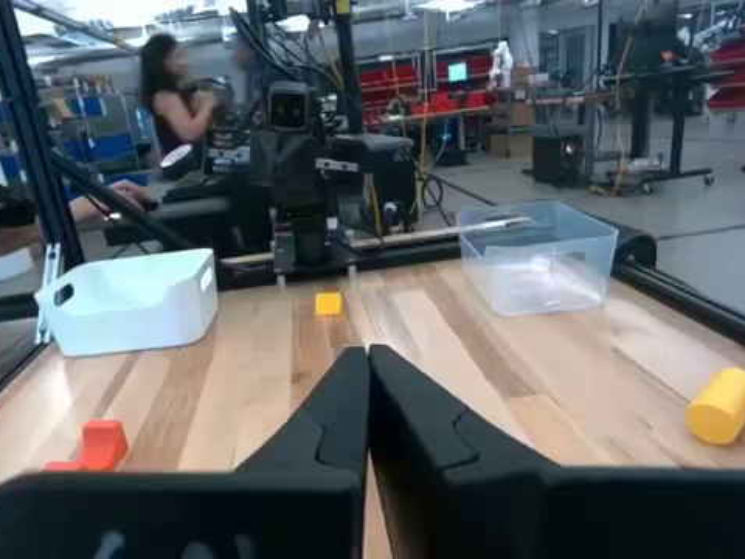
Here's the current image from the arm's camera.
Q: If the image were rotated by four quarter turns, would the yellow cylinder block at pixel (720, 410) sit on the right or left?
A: right
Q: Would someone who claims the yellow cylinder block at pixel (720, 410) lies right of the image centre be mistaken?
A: no
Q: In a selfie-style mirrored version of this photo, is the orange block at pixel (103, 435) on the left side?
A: no
